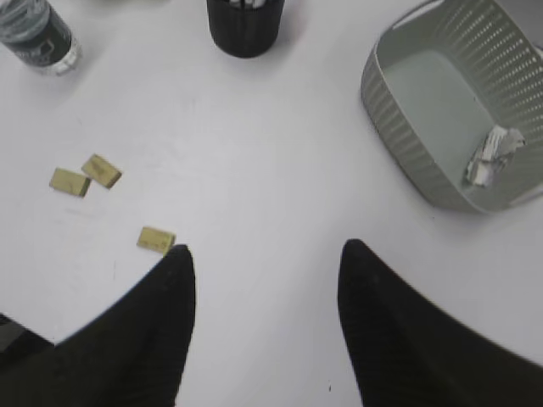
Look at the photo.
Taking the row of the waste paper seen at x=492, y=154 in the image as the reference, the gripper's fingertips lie below it.
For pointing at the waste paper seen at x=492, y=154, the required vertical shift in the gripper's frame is down.
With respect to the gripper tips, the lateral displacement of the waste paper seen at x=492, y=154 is 24.6 cm right.
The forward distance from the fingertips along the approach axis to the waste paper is 32.0 cm.
